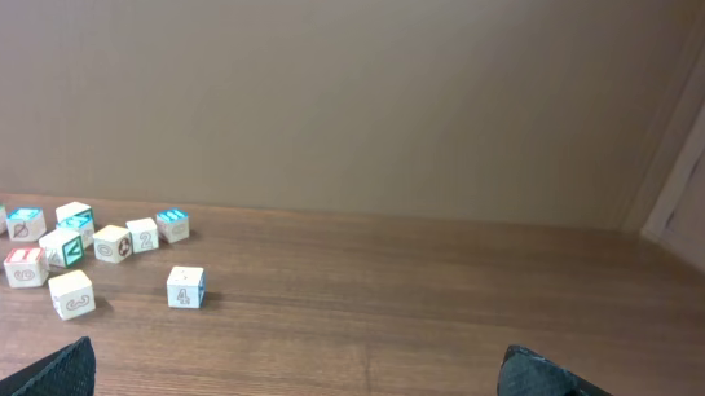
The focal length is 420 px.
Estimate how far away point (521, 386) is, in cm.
8.6
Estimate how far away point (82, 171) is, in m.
0.62
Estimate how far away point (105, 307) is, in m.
0.40
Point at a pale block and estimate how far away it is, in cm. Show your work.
Position in the image: (141, 227)
Edges: (140, 219), (146, 250)
Size in pixels = √((146 - 140)² + (250 - 219)²) = 32 px
Physical size ≈ 3.9 cm
Depth = focal length · physical size / size in pixels = 420 · 3.9 / 32 = 51.2 cm
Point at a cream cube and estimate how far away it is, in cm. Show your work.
Position in the image: (70, 287)
Edges: (66, 273), (79, 315)
Size in pixels = √((79 - 66)² + (315 - 273)²) = 44 px
Physical size ≈ 4.1 cm
Depth = focal length · physical size / size in pixels = 420 · 4.1 / 44 = 39.1 cm
